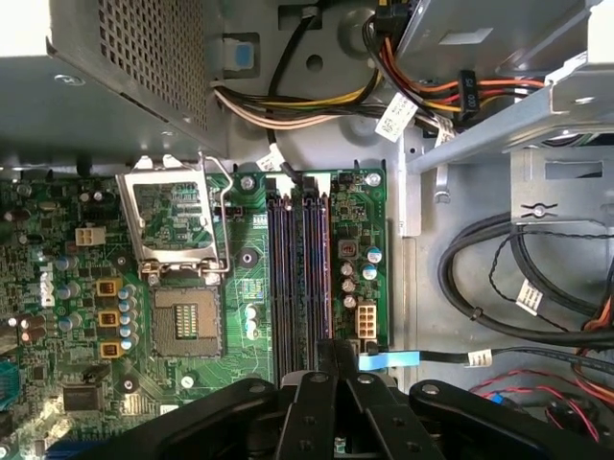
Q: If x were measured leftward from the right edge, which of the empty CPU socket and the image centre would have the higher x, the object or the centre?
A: the object
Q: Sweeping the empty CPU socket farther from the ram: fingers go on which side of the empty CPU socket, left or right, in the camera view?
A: right
